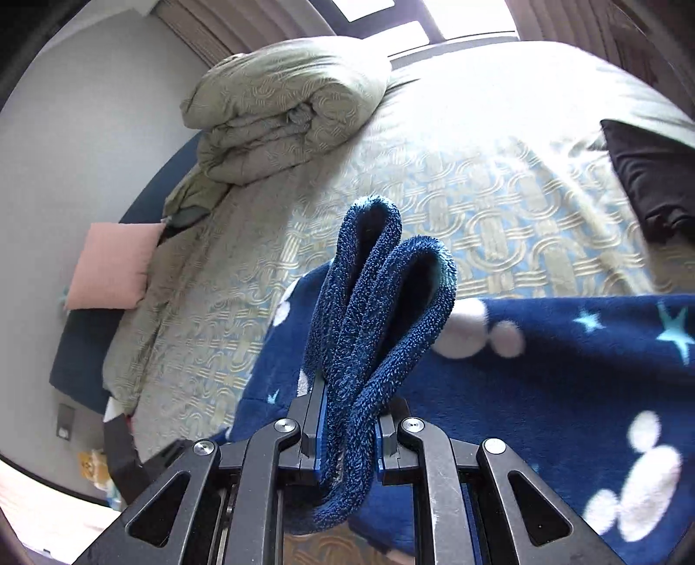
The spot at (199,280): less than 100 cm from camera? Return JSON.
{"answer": true}

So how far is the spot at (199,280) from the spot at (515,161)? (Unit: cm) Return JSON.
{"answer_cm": 73.0}

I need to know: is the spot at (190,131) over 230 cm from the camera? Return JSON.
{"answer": false}

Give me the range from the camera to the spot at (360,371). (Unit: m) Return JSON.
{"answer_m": 0.100}

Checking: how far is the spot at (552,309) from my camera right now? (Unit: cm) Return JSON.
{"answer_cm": 15.7}

